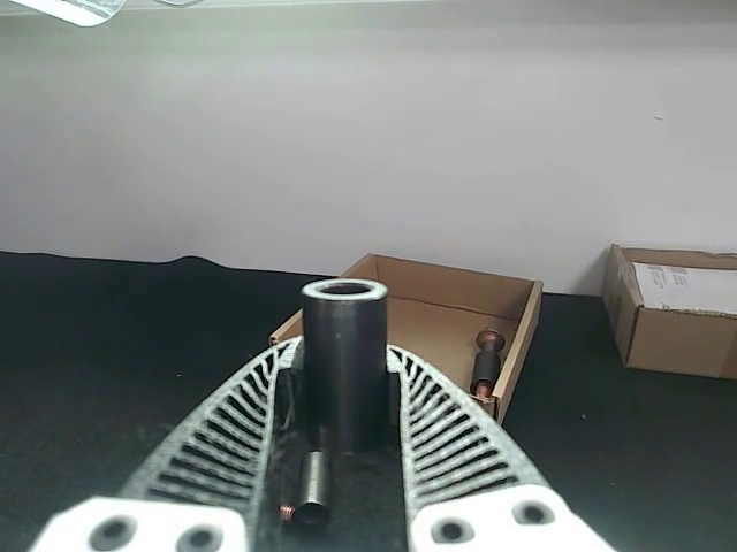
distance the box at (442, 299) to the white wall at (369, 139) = 15.5 cm
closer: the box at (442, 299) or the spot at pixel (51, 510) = The spot at pixel (51, 510)
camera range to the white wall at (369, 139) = 45.8 cm
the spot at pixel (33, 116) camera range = 52.9 cm
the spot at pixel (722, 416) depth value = 32.2 cm
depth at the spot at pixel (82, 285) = 52.8 cm
